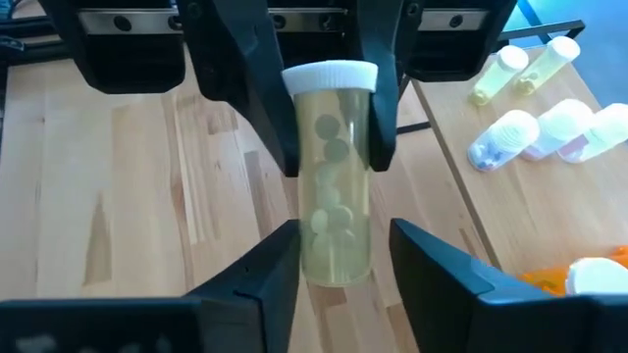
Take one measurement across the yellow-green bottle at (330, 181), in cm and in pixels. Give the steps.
True size ~ 6.5 cm
Endpoints: (330, 60), (330, 286)
Apparent size = 286 - 60 = 226 px
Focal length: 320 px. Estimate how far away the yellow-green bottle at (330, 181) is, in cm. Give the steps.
Depth = focal length * true size / apparent size = 320 * 6.5 / 226 = 9.2 cm
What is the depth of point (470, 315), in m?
0.061
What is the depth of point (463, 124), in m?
0.330
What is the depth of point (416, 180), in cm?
46.1
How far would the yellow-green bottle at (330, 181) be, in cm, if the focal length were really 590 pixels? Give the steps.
Depth = focal length * true size / apparent size = 590 * 6.5 / 226 = 17.0 cm
